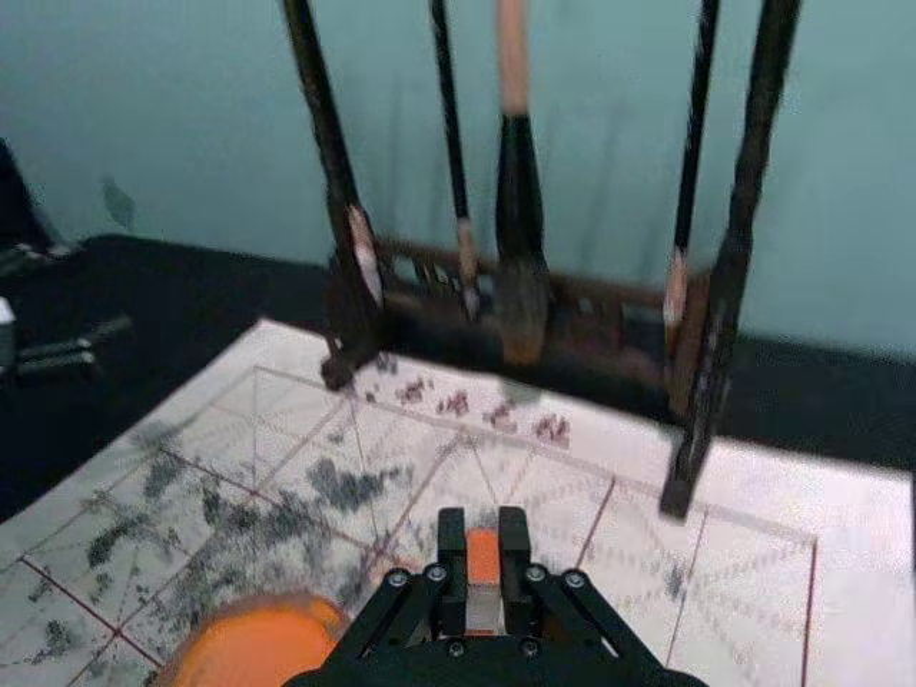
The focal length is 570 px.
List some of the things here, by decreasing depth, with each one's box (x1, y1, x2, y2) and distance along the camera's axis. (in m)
wooden brush stand: [286, 0, 800, 520], 0.382 m
calligraphy brush: [429, 0, 479, 321], 0.332 m
calligraphy brush: [495, 0, 550, 365], 0.297 m
white calligraphy practice mat: [0, 322, 916, 687], 0.269 m
calligraphy brush: [664, 0, 720, 356], 0.265 m
orange round object: [156, 595, 346, 687], 0.253 m

